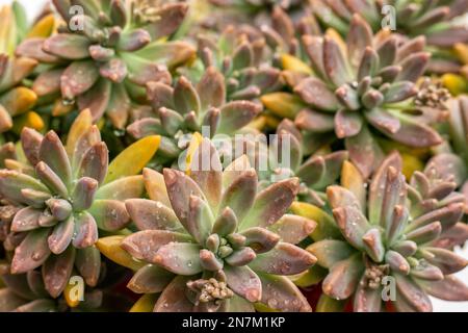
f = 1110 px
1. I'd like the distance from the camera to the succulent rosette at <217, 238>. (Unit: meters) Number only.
0.40
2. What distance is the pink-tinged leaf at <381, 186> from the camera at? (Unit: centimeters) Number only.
44
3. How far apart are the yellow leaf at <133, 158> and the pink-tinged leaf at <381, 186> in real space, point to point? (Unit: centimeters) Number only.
10
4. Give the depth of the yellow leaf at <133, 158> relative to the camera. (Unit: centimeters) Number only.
44
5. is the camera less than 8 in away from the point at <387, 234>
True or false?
False.
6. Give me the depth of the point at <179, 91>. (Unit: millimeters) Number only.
449
